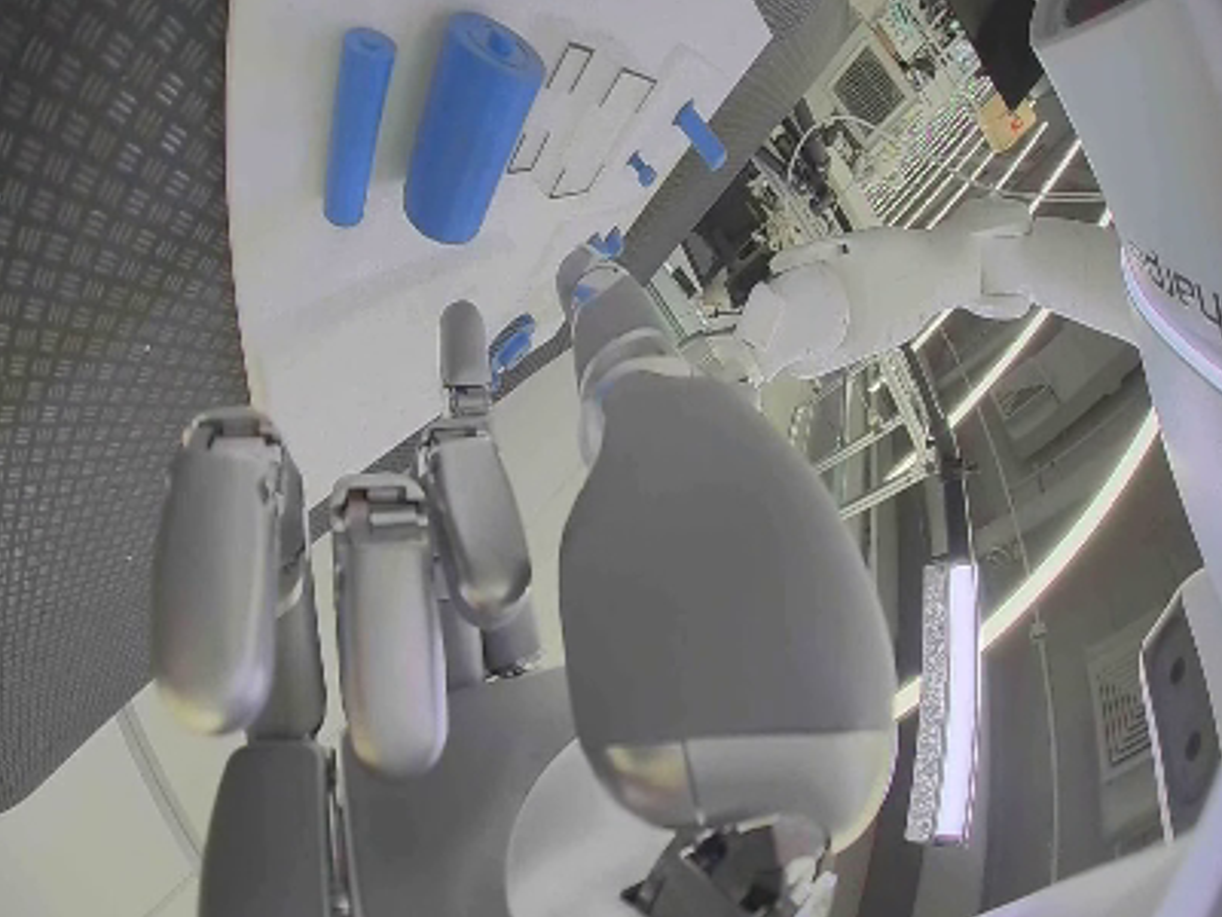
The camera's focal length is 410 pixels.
The longest visible dimension of the blue cylinder at (487, 77) is 6.1 cm.
The camera is separated from the blue cylinder at (487, 77) by 9.8 cm.
